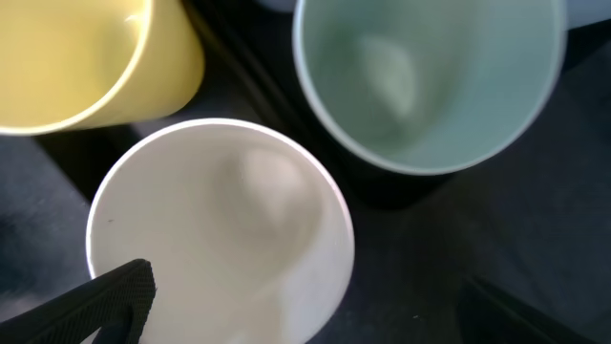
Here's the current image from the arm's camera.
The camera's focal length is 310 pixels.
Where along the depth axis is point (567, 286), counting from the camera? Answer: approximately 182 millimeters
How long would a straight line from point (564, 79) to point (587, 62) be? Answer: approximately 14 millimeters
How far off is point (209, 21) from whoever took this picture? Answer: approximately 160 millimeters
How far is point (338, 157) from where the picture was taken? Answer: approximately 169 millimeters
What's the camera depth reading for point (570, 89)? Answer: approximately 166 millimeters
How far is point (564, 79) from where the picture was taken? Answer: approximately 166 millimeters
